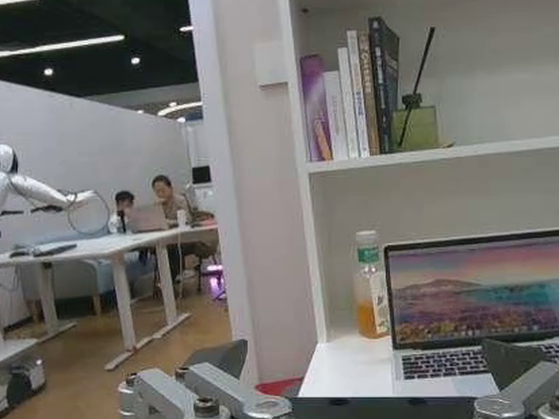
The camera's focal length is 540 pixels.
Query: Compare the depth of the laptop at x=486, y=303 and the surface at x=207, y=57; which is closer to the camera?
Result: the laptop at x=486, y=303
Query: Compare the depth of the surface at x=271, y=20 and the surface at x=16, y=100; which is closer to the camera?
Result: the surface at x=271, y=20
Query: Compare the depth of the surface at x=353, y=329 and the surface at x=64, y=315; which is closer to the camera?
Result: the surface at x=353, y=329
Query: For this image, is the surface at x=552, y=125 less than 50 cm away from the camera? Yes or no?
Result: no
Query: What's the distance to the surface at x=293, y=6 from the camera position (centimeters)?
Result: Looks like 102.9 cm.
